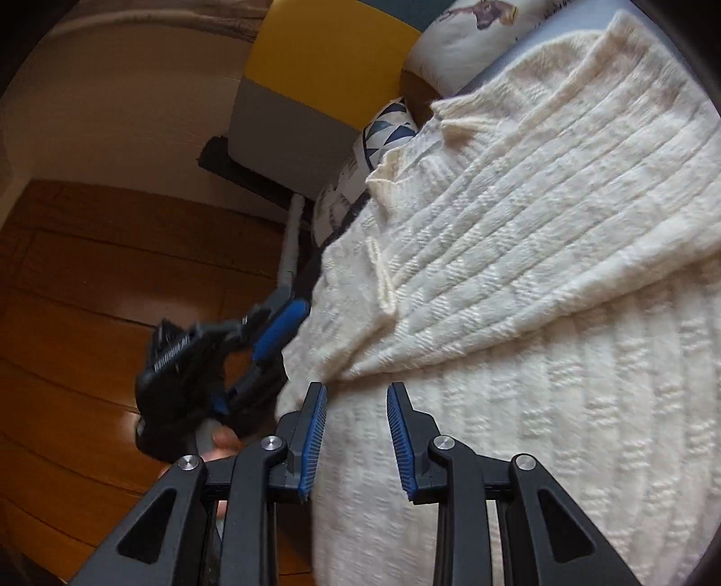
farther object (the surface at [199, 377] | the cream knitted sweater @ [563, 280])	the surface at [199, 377]
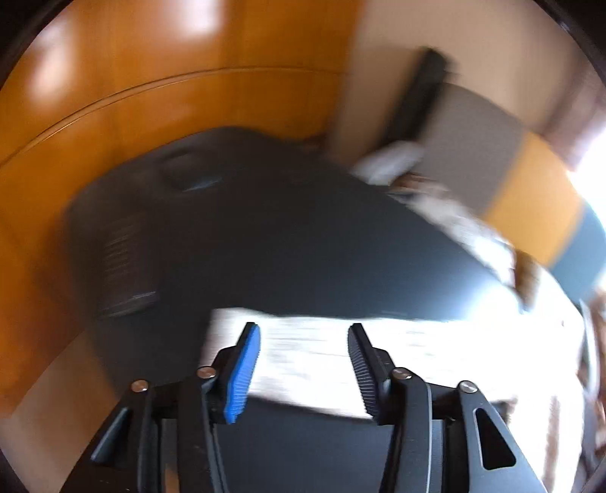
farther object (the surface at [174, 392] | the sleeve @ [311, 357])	the sleeve @ [311, 357]
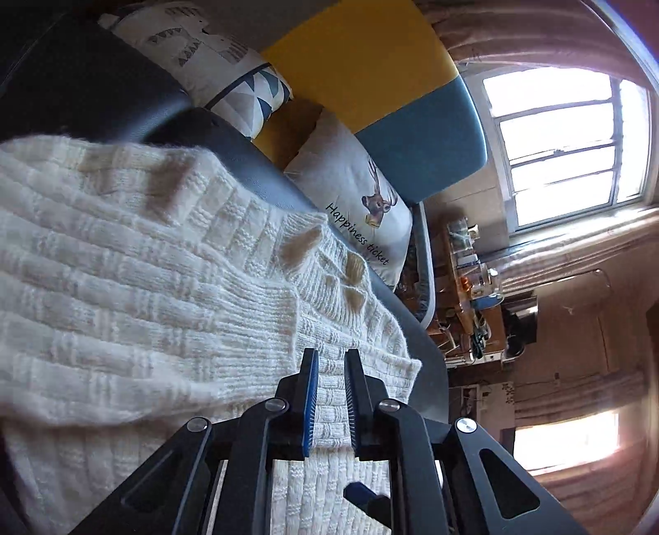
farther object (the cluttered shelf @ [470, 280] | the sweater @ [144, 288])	the cluttered shelf
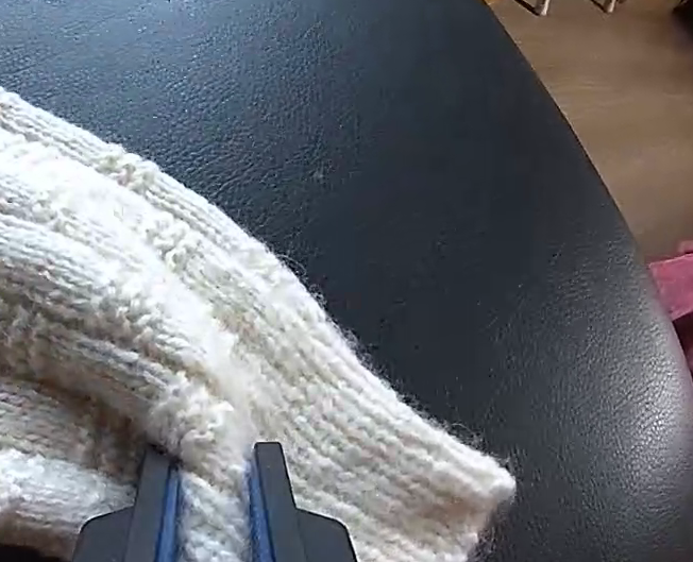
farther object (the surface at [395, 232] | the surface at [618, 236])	the surface at [618, 236]
